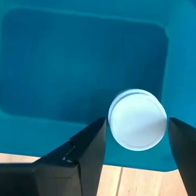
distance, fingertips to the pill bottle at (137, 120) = 0.9 cm
